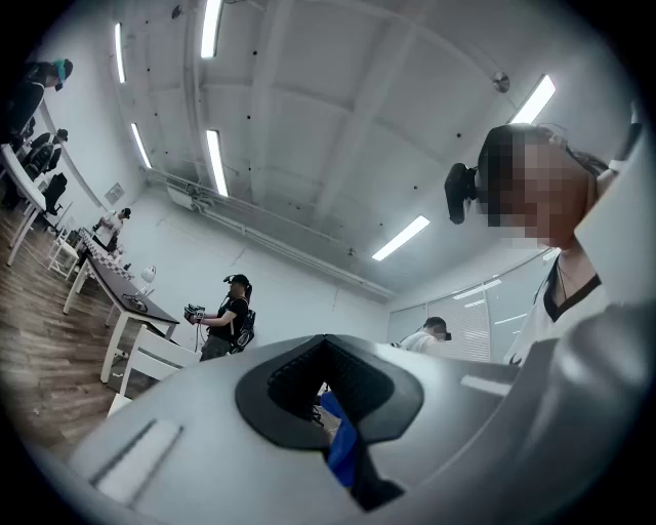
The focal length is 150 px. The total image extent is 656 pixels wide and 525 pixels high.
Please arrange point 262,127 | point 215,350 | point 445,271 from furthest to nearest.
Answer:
point 445,271 > point 262,127 > point 215,350

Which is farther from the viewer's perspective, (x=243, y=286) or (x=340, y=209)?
(x=340, y=209)

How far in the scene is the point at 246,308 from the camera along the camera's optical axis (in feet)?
4.91

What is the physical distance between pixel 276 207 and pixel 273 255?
1.24m

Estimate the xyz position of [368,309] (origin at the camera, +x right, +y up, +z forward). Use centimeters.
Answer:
(113.5, -126.1, 368.2)

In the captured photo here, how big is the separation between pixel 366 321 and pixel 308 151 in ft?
12.54

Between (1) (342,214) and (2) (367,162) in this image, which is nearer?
(2) (367,162)

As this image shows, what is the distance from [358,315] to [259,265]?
2594 millimetres

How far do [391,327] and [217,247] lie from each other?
14.749 ft

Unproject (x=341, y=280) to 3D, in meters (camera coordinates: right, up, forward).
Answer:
(0.472, -0.546, 3.859)

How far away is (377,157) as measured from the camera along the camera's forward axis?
7.136 ft

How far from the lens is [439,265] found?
2.85 meters

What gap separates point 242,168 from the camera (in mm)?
2867

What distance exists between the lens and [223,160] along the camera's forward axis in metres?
2.73

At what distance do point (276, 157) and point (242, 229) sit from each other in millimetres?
1622

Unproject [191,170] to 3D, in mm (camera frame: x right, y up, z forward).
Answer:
(-3272, 2193, 2829)

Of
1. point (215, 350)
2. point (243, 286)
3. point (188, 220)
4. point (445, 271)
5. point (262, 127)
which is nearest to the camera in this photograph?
point (215, 350)

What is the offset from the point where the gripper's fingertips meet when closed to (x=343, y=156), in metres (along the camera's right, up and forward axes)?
(0.340, 1.770, 2.190)

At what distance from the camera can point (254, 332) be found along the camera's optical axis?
2.72 meters

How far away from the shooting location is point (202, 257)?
3027mm

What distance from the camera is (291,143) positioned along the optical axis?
2313mm

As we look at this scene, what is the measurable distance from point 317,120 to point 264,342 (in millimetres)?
4005

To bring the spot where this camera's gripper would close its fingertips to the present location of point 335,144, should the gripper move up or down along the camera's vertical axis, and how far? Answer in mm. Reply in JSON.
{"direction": "up", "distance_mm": 1951}

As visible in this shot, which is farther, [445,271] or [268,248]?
[268,248]

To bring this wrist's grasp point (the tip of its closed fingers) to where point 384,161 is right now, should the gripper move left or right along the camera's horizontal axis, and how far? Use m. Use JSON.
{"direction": "right", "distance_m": 1.002}

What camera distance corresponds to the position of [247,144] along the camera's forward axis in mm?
2384

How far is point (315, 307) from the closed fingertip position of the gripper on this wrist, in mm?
3390
